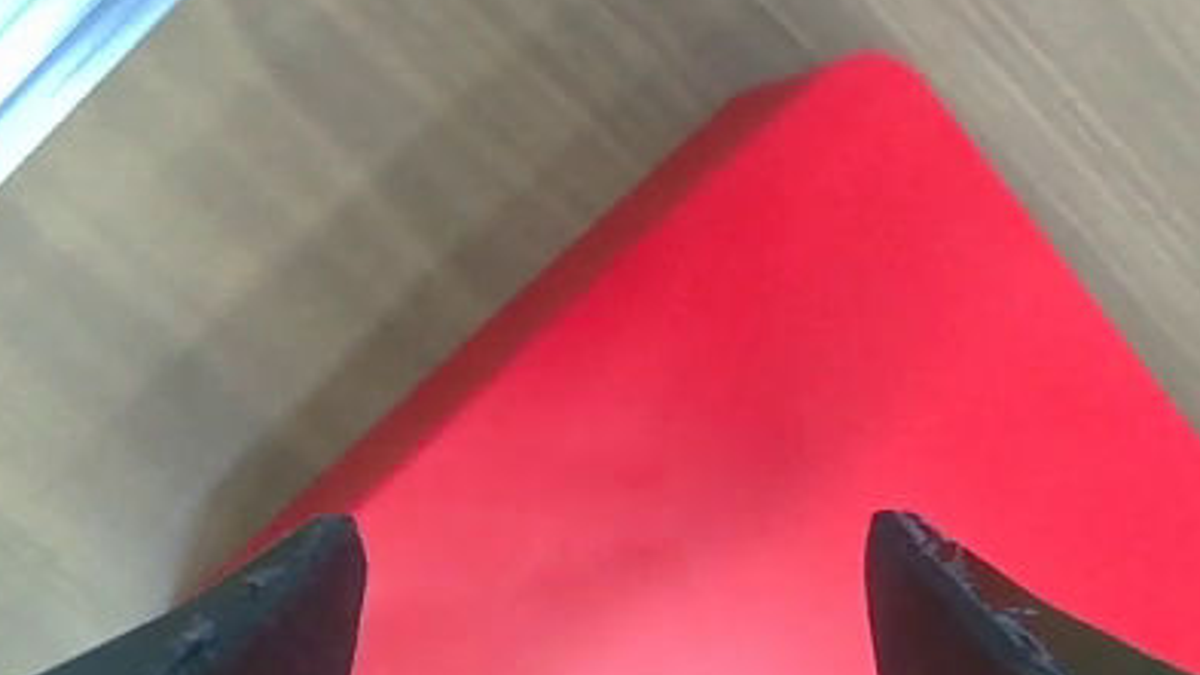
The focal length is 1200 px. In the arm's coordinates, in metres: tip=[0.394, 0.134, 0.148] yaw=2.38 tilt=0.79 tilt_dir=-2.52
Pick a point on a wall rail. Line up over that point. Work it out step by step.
Wall rail: at (7, 59)
Going straight down, the gripper lands at: (537, 444)
Offset right in the picture ≈ -0.106 m
Offset up in the picture ≈ 0.077 m
Picture right, in the arm's axes = (cos(yaw), sin(yaw)) = (cos(2.38), sin(2.38)) = (-0.724, 0.690)
Picture up, in the arm's axes = (-sin(yaw), cos(yaw)) = (-0.690, -0.724)
Move = offset right × picture right + offset up × picture up = -0.106 × (-0.724, 0.690) + 0.077 × (-0.690, -0.724) = (0.024, -0.129) m
New position = tip + move = (0.394, 0.134) + (0.024, -0.129) = (0.418, 0.005) m
Length of the move = √(0.024² + (-0.129)²) = 0.131 m
Lined up before the move (within 0.02 m)? 0.131 ≥ 0.02, so no
